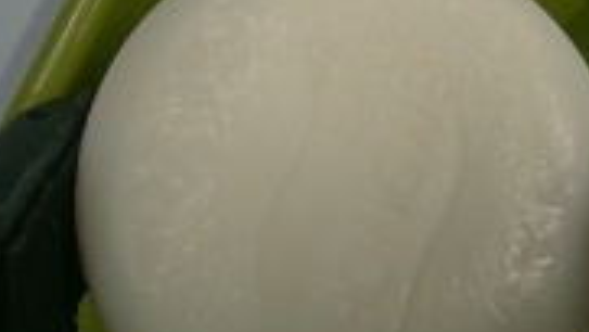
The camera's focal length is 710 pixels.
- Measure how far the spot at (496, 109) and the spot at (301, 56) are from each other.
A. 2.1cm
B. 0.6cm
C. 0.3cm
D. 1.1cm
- A. 2.1cm
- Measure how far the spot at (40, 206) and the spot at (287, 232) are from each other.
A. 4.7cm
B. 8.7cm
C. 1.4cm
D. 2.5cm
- D. 2.5cm
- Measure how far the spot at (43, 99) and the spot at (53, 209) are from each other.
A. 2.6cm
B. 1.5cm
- A. 2.6cm
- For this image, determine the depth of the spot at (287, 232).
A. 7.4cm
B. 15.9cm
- A. 7.4cm
